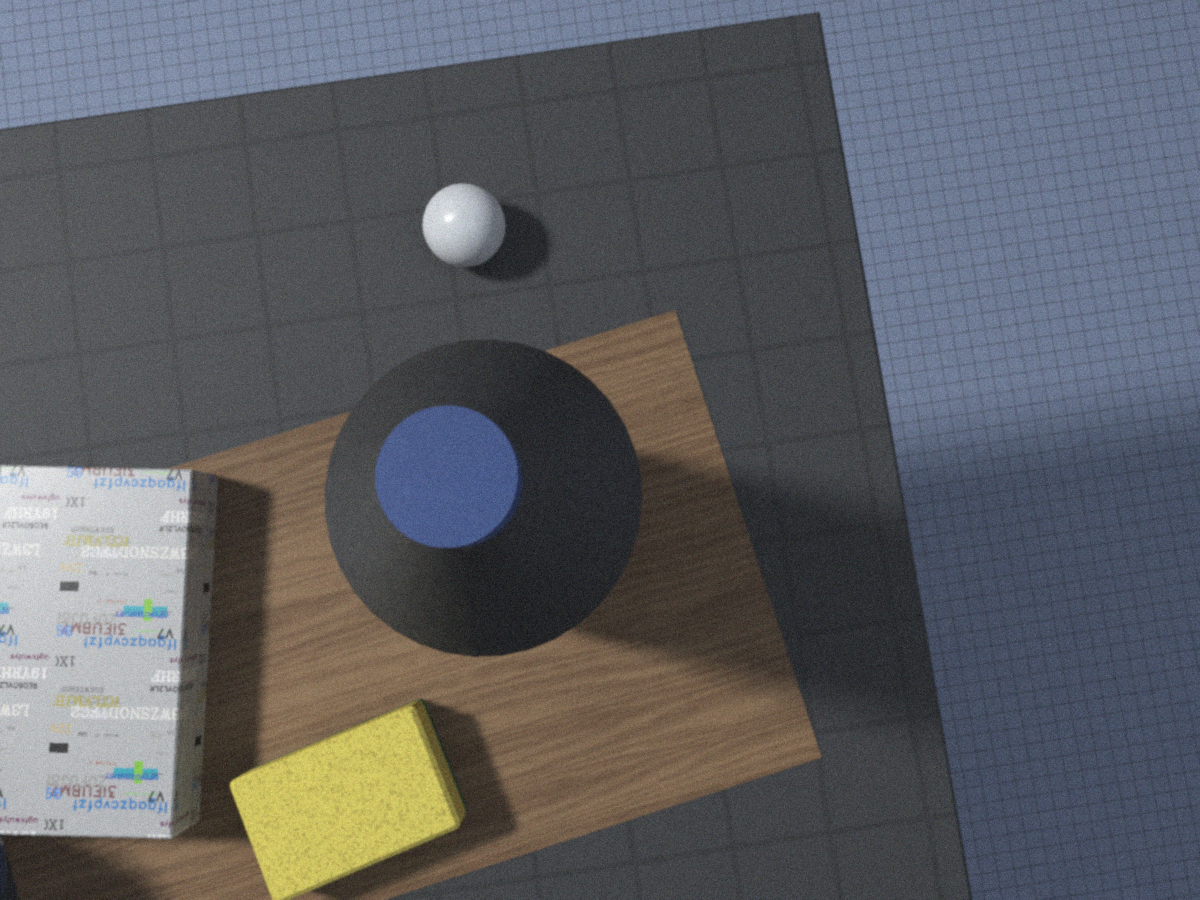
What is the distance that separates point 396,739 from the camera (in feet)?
1.693

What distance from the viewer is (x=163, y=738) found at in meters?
0.512

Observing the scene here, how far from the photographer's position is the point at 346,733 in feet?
1.699

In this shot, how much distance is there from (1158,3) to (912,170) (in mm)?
388

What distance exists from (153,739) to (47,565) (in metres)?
0.090

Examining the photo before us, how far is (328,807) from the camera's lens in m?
0.513

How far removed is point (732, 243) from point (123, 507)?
1.005ft

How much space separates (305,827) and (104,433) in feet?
0.686

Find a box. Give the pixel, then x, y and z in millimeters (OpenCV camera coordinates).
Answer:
(103, 648), at (-218, 87, 515)

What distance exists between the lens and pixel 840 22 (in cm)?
150.4

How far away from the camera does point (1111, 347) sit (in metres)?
1.466

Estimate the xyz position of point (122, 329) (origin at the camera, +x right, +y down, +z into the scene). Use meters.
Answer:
(-0.230, -0.058, 0.566)

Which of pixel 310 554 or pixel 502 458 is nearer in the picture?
pixel 502 458

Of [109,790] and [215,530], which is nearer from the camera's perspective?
[109,790]

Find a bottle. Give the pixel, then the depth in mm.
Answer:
(483, 498), 247 mm

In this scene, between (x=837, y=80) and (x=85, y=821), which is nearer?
(x=85, y=821)

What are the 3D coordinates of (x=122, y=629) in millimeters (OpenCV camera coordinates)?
(-209, 79, 516)

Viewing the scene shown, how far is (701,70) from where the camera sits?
57.8 centimetres

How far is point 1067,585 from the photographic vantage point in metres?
1.438
